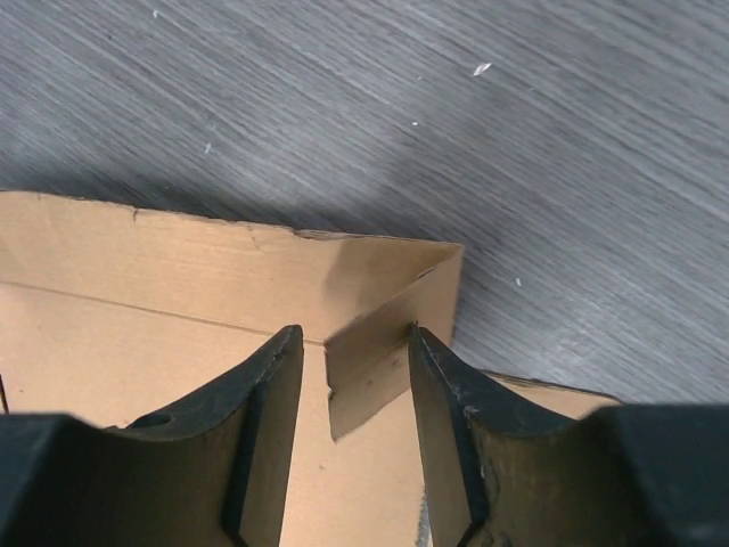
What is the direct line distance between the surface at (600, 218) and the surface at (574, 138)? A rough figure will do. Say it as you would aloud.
twenty-nine millimetres
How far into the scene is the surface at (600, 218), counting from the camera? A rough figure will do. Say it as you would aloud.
one hundred fifty-two millimetres
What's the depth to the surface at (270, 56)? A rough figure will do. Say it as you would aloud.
one hundred sixty-nine millimetres
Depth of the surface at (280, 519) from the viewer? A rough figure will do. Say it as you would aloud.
one hundred eleven millimetres
